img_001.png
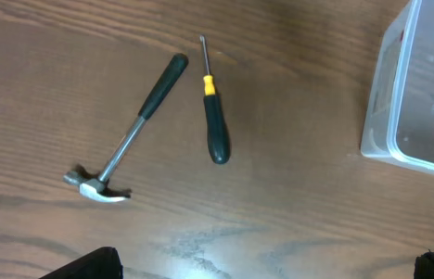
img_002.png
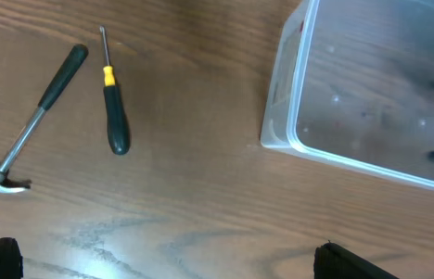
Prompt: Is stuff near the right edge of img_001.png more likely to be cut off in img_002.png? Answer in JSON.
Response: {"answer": "no"}

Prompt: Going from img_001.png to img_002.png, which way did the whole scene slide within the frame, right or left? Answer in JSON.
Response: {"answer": "left"}

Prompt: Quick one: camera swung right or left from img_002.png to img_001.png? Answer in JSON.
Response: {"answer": "left"}

